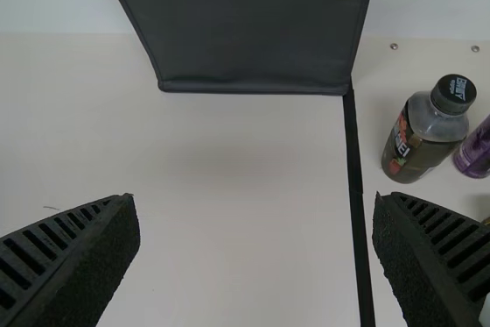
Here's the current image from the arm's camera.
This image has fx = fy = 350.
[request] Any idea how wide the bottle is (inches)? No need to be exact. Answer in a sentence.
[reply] Edge to edge, the bottle spans 3 in.
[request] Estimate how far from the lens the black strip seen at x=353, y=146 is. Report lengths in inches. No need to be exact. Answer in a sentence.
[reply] The z-distance from the camera to the black strip seen at x=353, y=146 is 20 in.
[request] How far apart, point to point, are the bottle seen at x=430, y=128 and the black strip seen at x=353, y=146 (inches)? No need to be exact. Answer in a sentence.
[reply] A straight line from the bottle seen at x=430, y=128 to the black strip seen at x=353, y=146 would be 6 in long.
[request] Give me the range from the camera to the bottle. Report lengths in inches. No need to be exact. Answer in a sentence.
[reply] The camera sees the bottle at a depth of 15 in.
